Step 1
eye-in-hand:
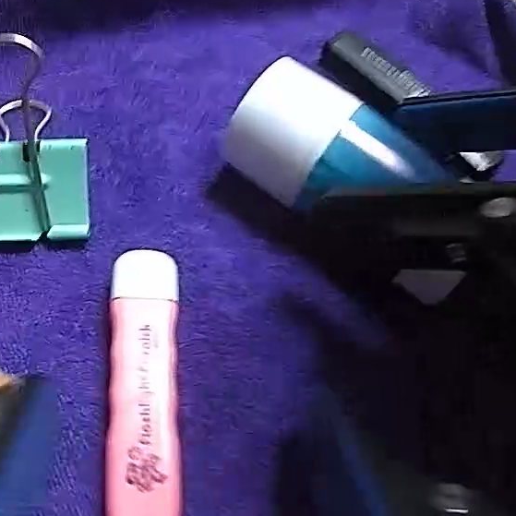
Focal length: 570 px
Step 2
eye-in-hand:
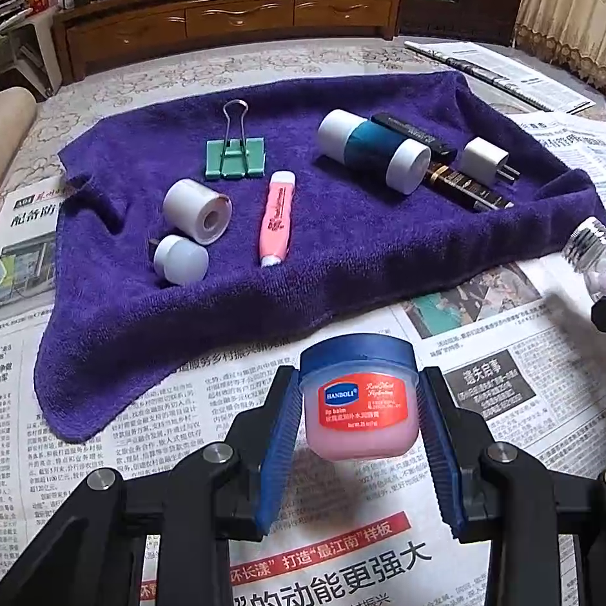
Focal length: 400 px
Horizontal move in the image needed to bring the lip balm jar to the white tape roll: left.
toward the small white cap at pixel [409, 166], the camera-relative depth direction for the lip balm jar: farther
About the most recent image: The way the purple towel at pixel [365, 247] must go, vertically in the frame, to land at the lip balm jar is down.
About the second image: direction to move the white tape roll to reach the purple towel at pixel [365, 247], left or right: right
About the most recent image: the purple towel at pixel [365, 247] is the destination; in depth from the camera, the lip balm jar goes farther
